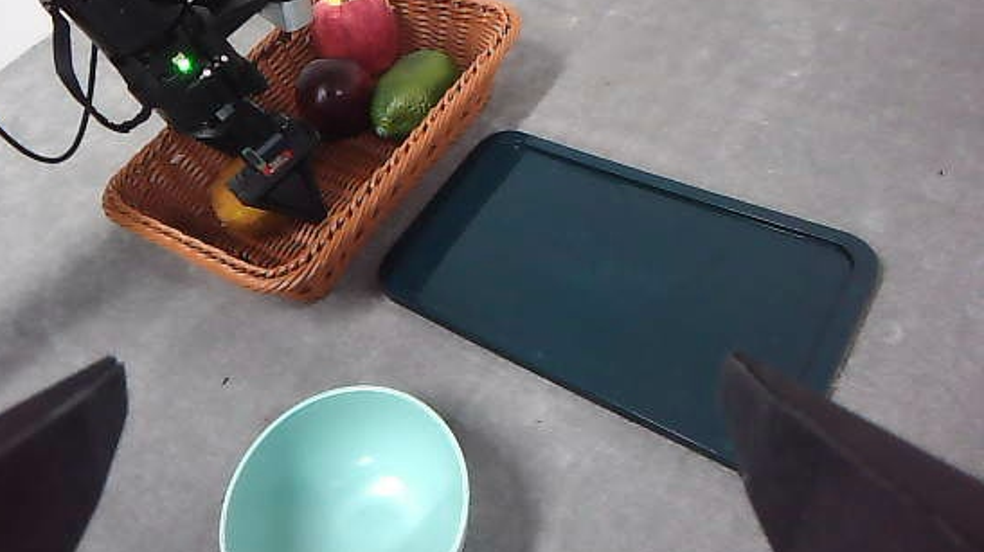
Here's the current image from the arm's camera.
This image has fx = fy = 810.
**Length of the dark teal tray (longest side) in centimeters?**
26.7

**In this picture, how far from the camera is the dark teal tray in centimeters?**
49.4

